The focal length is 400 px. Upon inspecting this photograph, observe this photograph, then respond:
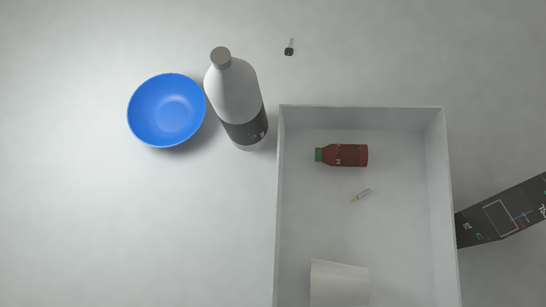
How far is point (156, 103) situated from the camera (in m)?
0.899

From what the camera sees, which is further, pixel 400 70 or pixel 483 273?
pixel 400 70

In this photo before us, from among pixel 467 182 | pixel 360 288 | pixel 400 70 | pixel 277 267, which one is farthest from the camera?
pixel 400 70

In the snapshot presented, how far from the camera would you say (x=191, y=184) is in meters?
0.841

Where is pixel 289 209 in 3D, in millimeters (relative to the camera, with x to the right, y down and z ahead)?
(34, 114, 805)

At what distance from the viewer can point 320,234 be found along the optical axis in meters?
0.786

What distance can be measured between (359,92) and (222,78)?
1.262ft

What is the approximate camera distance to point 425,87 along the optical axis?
866 mm

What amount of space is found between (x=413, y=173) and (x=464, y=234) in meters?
0.160

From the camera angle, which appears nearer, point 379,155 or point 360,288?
point 360,288

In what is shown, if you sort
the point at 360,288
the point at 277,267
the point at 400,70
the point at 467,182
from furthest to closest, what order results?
1. the point at 400,70
2. the point at 467,182
3. the point at 277,267
4. the point at 360,288

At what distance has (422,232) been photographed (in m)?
0.771

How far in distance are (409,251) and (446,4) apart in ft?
1.885

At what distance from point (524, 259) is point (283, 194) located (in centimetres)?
46.8

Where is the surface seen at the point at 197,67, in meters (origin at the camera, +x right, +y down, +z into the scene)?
(-0.176, -0.201, 0.927)

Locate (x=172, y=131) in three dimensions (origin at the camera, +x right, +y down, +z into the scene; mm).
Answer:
(-221, -48, 878)

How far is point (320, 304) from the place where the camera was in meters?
0.679

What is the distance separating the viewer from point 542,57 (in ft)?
2.838

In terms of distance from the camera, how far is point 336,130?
849 millimetres

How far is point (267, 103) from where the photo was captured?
0.885 meters

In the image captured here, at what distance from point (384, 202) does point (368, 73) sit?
291mm

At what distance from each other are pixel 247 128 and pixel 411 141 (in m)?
0.348

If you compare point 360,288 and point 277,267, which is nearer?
point 360,288
